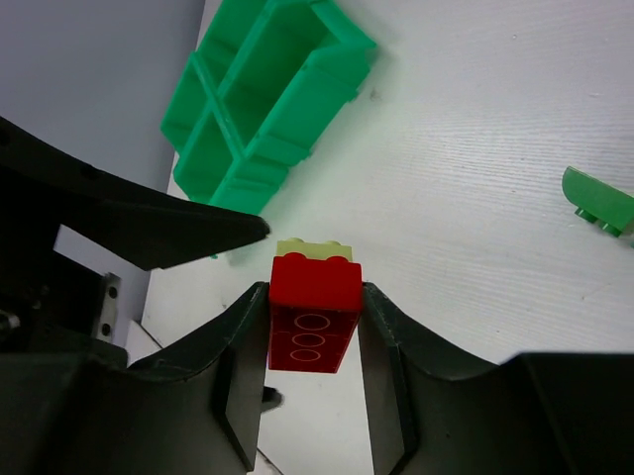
The depth of the red brick at x=315, y=297 is 13.3 centimeters.
The lime brick at x=315, y=249 lies at roughly 16.1 centimeters from the camera.
From the camera's viewpoint, the farther of the spot at pixel x=303, y=47 and the spot at pixel x=423, y=134 is the spot at pixel x=303, y=47.
The distance between the lens and the spot at pixel x=324, y=145 is 46.3 centimeters.
The spot at pixel x=252, y=57 lies at roughly 46.3 centimeters from the camera.
The estimated depth of the spot at pixel x=324, y=101 from the camera is 42.7 centimeters.
